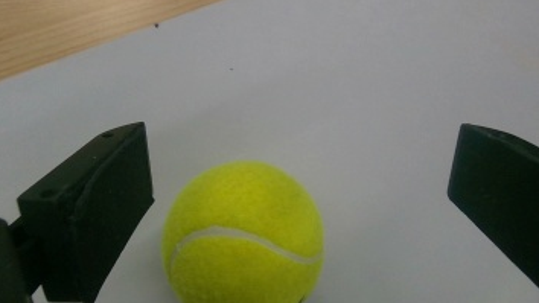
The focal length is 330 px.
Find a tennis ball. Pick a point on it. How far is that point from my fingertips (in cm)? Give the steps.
Where the fingertips would meet: at (294, 138), depth ≈ 11.2 cm
Tennis ball: at (244, 236), depth ≈ 11.1 cm
Ahead = object depth - fingertip depth = 11.1 - 11.2 = -0.1 cm
Right of the fingertips ≈ -1.7 cm
Down from the fingertips ≈ 3.3 cm
Total distance = sqrt(ahead^2 + right^2 + down^2) = sqrt((-0.1)^2 + (-1.7)^2 + 3.3^2) = 3.7 cm
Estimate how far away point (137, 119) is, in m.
0.187
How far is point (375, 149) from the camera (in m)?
0.213
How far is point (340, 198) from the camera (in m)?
0.194
